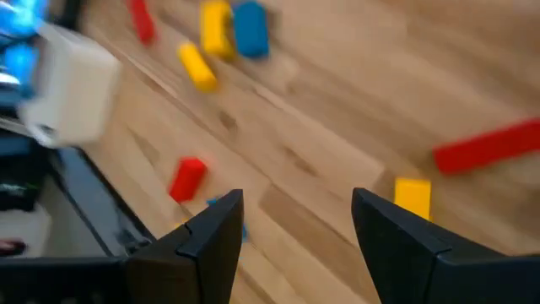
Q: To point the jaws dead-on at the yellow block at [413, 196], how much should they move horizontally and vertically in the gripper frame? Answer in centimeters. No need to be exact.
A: right: 12 cm, down: 7 cm
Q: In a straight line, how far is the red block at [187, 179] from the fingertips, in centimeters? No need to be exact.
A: approximately 30 cm
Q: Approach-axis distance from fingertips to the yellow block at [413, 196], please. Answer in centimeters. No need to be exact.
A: approximately 12 cm
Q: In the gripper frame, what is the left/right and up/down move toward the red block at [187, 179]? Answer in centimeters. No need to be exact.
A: left: 13 cm, down: 11 cm
